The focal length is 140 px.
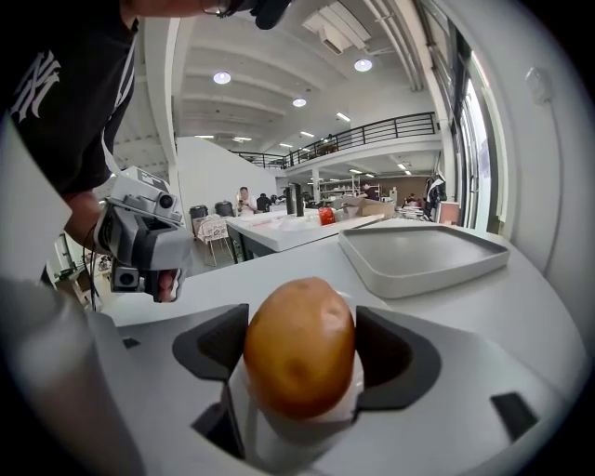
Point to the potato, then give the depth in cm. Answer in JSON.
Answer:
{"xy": [300, 346], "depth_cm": 6.8}

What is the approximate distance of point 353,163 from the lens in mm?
5235

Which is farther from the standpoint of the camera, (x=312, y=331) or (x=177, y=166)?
(x=177, y=166)

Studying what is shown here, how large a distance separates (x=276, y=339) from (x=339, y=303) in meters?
0.050

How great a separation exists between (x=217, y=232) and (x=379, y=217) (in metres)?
2.121

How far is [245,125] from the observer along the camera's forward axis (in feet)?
16.806

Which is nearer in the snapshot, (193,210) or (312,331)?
(312,331)

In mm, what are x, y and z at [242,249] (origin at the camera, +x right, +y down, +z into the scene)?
(-297, 72, 701)

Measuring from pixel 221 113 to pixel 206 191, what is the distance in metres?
3.669

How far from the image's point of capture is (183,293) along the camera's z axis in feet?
0.649

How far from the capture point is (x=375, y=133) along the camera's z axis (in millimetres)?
4049

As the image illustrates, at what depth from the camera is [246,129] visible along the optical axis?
210.70 inches

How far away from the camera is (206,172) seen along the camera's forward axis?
3.720m

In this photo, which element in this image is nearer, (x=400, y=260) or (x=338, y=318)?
(x=338, y=318)

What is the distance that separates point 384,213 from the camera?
0.648 metres

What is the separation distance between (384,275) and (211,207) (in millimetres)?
4800

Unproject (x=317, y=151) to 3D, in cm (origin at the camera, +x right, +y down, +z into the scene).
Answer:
(82.5, -381.3, 573.0)

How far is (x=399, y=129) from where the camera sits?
3517 mm
